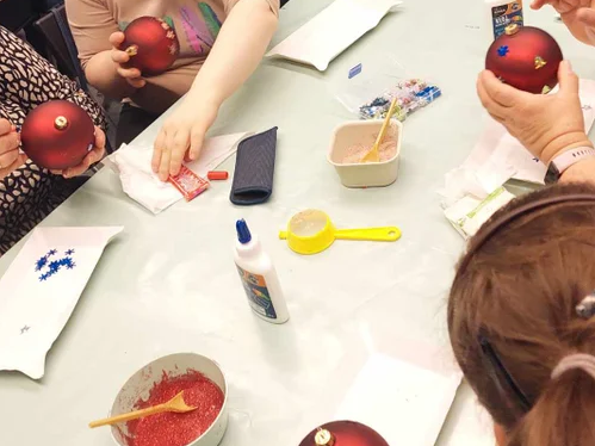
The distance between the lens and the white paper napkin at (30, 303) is 113.8 cm.
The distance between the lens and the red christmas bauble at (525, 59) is 113.8 cm.
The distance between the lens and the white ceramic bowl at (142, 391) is 96.8 cm.
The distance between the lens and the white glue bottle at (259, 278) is 98.4 cm.
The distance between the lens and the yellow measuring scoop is 112.5 cm.
